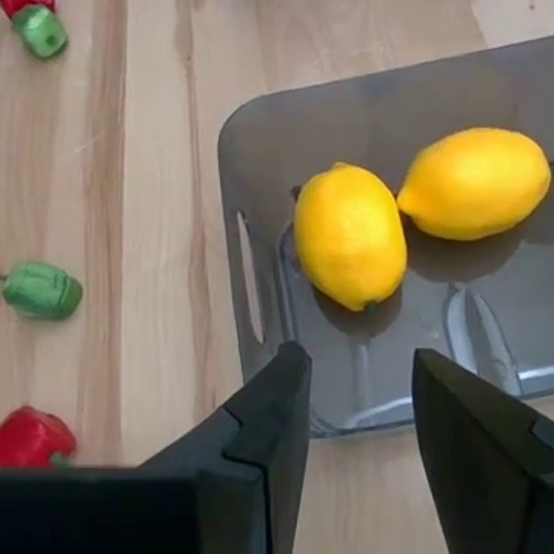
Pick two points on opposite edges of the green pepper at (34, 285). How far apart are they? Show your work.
Actual size ≈ 2.9 cm
Edges: (34, 262), (34, 317)
Apparent size = 317 − 262 = 55 px
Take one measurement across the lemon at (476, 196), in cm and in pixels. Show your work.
Actual size ≈ 4.7 cm
Edges: (459, 133), (487, 234)
Apparent size = √((487 − 459)² + (234 − 133)²) = 105 px
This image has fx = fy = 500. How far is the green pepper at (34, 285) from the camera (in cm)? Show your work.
Depth = focal length × actual size / apparent size = 500 × 2.9 / 55 = 26.4 cm
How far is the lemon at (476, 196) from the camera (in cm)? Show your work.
Depth = focal length × actual size / apparent size = 500 × 4.7 / 105 = 22.4 cm
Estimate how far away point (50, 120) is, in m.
0.329
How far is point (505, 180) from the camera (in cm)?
21.5
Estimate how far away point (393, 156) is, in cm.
24.7
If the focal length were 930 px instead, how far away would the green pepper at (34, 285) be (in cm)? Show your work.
Depth = focal length × actual size / apparent size = 930 × 2.9 / 55 = 49.0 cm
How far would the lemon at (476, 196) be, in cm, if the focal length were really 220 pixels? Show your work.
Depth = focal length × actual size / apparent size = 220 × 4.7 / 105 = 9.8 cm
